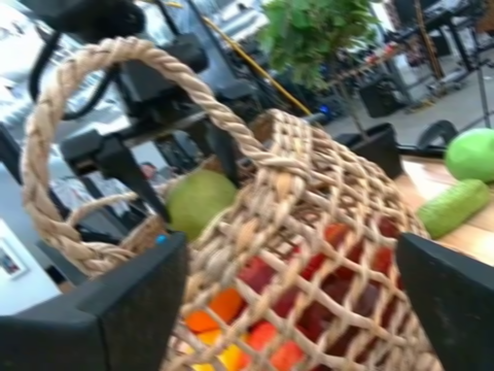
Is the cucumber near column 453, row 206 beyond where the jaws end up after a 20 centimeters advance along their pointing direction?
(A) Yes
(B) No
A
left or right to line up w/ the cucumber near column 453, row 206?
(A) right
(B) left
A
